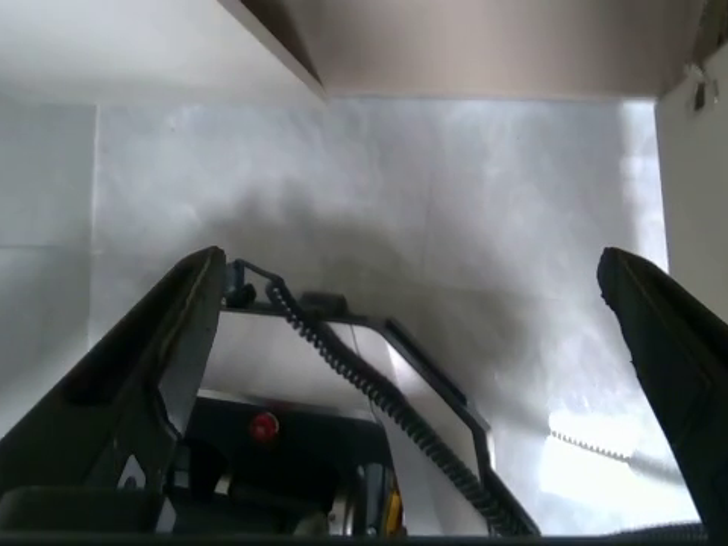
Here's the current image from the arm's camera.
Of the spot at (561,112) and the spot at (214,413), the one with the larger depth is the spot at (561,112).
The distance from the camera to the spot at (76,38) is 43.7 cm.
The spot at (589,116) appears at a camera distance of 64.1 cm.
